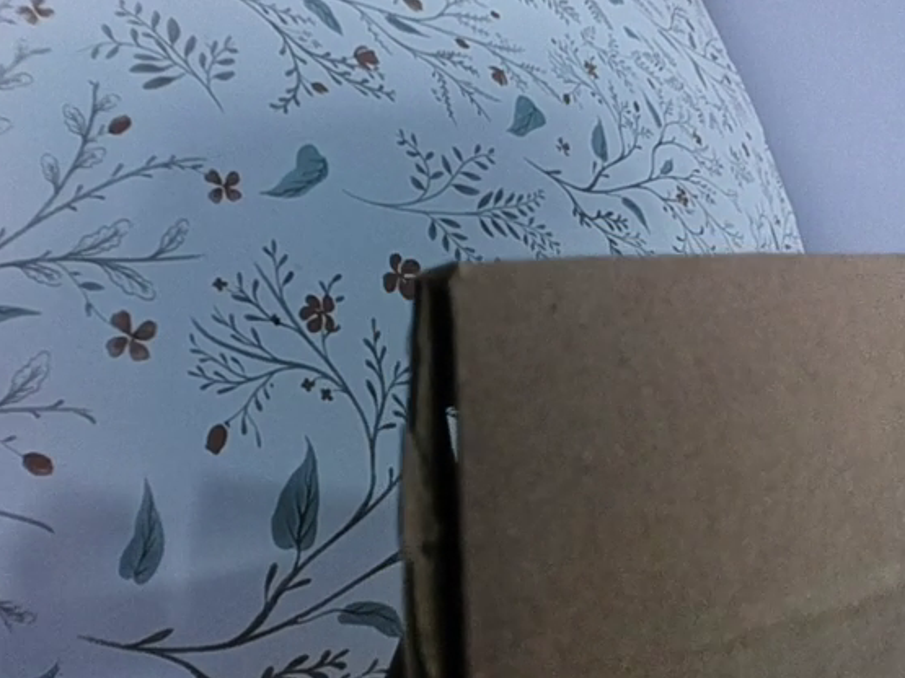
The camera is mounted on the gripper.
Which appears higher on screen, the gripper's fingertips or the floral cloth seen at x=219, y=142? the floral cloth seen at x=219, y=142
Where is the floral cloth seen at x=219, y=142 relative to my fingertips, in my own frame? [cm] left: 7.8 cm; up: 7.0 cm; forward: 10.5 cm
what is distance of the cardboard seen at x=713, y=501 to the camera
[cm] roughly 5.2 cm
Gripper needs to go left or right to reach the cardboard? right
